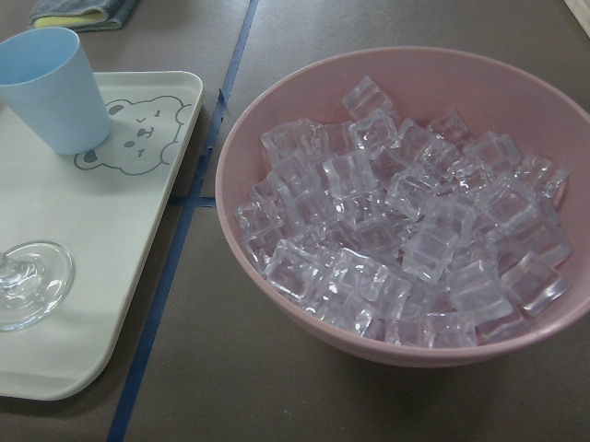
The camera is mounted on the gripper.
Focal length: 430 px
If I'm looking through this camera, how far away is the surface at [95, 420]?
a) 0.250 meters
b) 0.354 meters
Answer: a) 0.250 meters
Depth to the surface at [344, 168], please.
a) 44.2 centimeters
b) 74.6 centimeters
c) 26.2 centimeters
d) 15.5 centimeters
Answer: c) 26.2 centimeters
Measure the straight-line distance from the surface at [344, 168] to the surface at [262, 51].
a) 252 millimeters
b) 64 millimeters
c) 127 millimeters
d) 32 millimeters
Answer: a) 252 millimeters
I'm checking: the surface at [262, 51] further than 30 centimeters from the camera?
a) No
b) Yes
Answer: b) Yes
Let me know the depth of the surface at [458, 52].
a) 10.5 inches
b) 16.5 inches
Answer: a) 10.5 inches
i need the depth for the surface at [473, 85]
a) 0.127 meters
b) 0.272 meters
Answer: b) 0.272 meters
